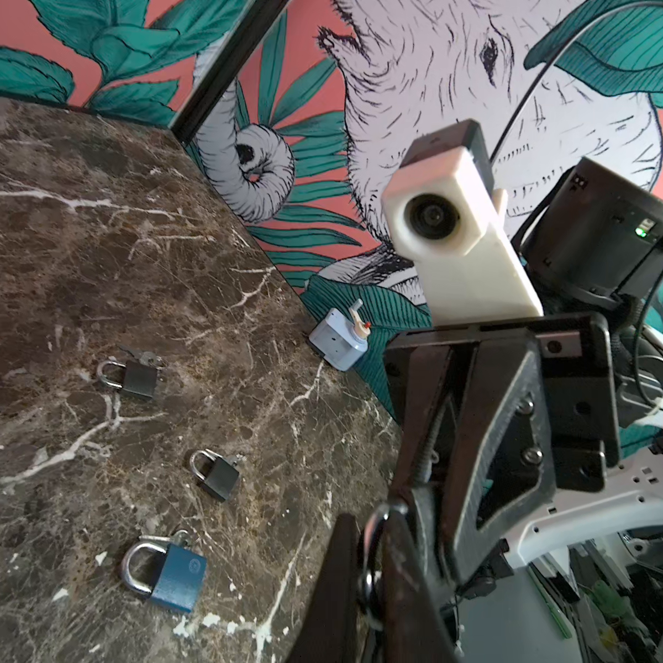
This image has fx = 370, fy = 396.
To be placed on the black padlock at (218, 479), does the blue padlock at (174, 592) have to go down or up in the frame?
up
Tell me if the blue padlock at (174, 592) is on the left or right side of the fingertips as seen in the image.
left
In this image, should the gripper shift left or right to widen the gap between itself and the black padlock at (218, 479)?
right
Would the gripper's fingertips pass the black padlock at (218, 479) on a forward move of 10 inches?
yes
